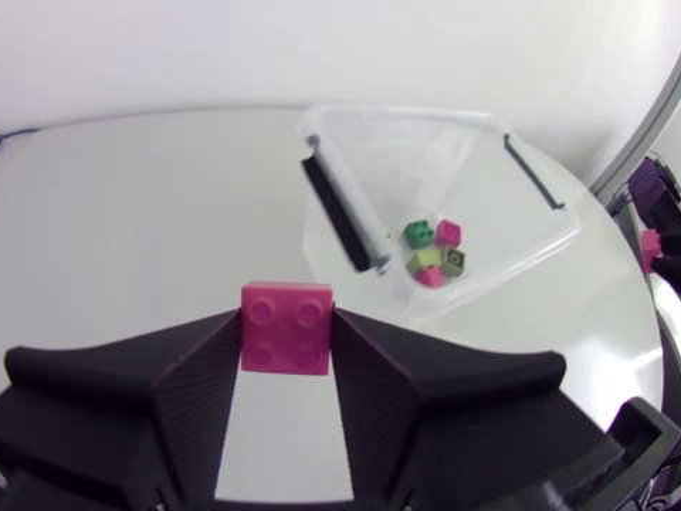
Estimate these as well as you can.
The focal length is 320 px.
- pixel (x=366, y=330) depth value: 7.9cm
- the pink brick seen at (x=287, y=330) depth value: 10.6cm
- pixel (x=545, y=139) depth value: 86.6cm
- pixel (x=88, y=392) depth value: 3.4cm
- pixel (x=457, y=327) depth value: 39.1cm
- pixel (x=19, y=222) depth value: 27.2cm
